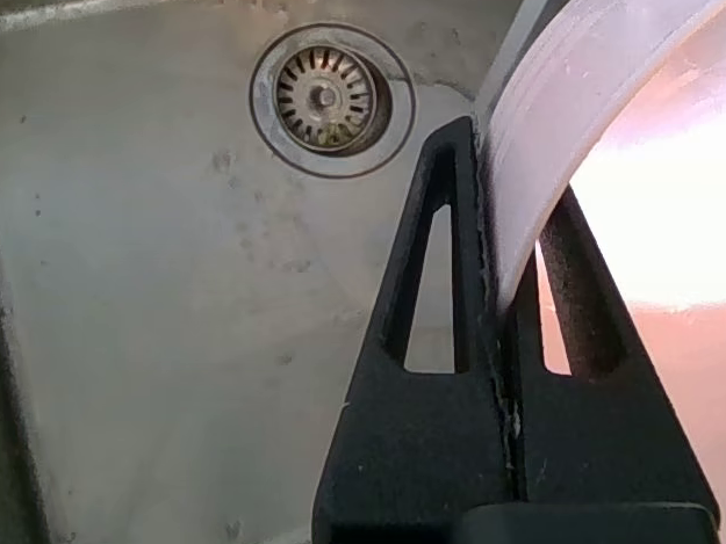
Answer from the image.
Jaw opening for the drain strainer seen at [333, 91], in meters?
About 0.115 m across.
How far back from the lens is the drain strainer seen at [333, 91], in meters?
Roughly 0.537 m from the viewpoint.
